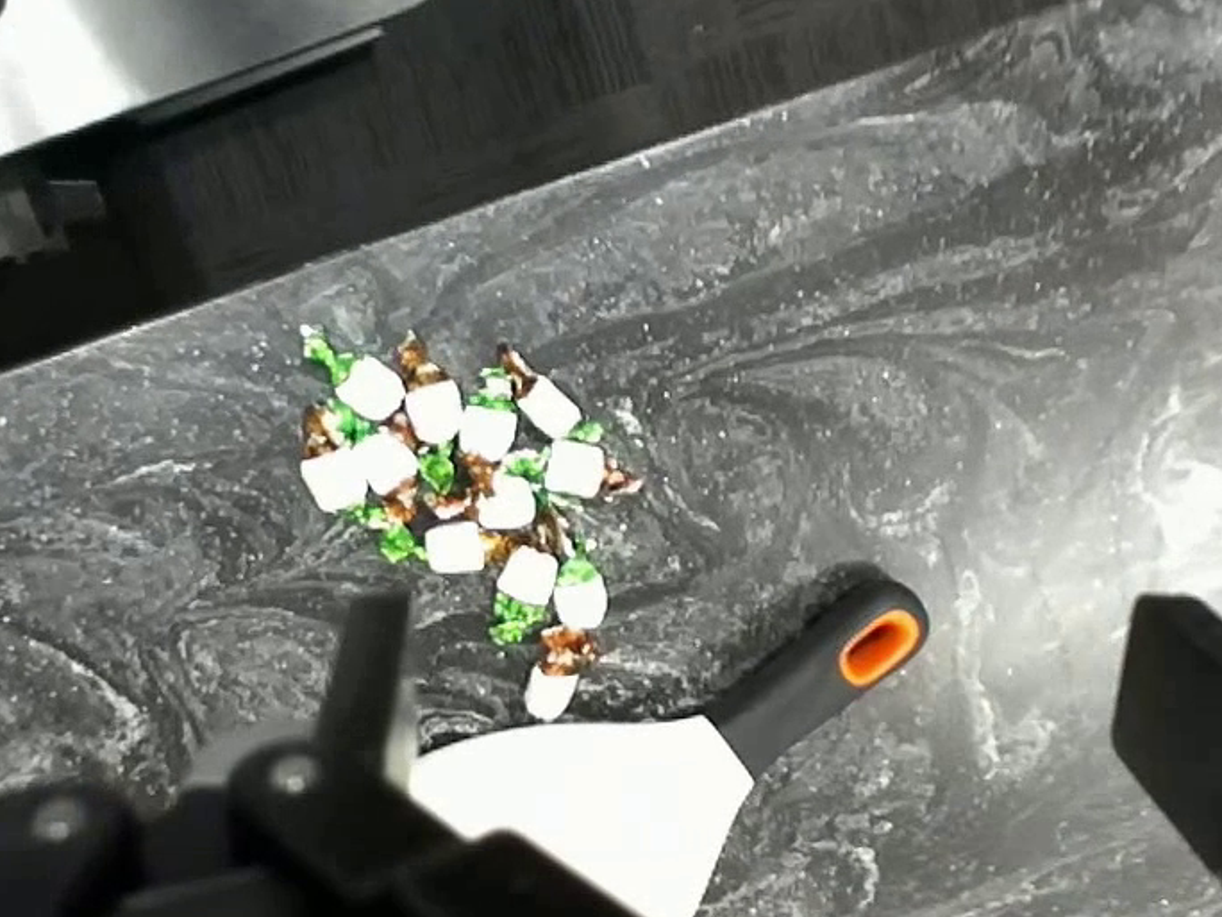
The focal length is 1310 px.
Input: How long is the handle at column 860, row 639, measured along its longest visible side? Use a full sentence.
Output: At full length, the handle at column 860, row 639 measures close to 0.096m.
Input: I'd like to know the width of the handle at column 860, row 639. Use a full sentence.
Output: The true width of the handle at column 860, row 639 is 0.036m.
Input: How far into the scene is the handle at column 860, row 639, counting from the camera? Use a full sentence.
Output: The distance from the camera to the handle at column 860, row 639 is 0.538m.
